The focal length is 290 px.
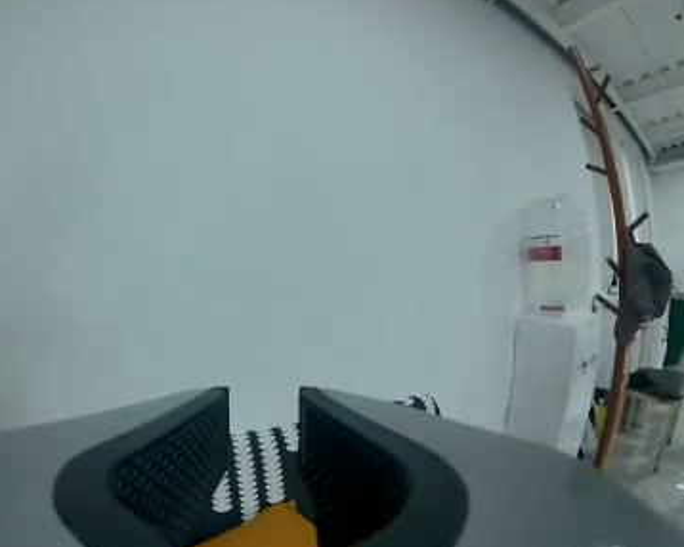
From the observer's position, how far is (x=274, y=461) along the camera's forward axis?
64.4cm

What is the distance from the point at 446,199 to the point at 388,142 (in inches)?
11.53

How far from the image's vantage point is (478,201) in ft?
3.65

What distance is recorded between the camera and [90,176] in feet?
1.60

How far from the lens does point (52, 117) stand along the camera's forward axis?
0.42 meters

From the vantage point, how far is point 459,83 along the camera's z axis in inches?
43.84

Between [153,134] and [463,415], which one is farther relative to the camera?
[463,415]

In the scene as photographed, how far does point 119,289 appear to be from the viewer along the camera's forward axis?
1.746ft

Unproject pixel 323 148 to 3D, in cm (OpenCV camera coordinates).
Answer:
(-4.2, -35.8, 78.6)

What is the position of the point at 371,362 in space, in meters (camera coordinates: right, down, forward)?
(0.092, 0.262, 0.862)

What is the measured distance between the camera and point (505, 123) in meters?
1.26

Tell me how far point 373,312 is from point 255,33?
3.026 feet

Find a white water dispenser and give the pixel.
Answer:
[543, 360]

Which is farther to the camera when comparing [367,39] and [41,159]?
[367,39]

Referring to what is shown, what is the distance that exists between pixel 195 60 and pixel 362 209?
0.64 meters

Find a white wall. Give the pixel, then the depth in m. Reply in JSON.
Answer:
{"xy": [235, 150], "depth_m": 0.664}

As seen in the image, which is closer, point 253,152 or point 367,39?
point 253,152

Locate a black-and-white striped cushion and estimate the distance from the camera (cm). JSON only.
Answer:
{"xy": [266, 467], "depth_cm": 63.1}

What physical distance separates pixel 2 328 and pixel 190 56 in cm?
87.4

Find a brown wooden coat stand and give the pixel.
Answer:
(619, 236)

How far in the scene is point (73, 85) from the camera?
0.44m
